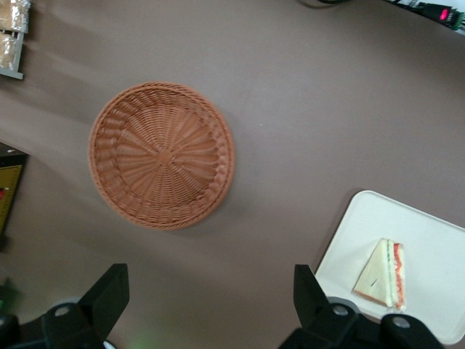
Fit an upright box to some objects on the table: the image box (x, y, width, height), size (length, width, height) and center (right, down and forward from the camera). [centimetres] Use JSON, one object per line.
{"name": "brown wicker basket", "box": [89, 82, 146, 148], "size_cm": [28.2, 28.2, 5.7], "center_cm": [-14.1, -3.5, 58.3]}

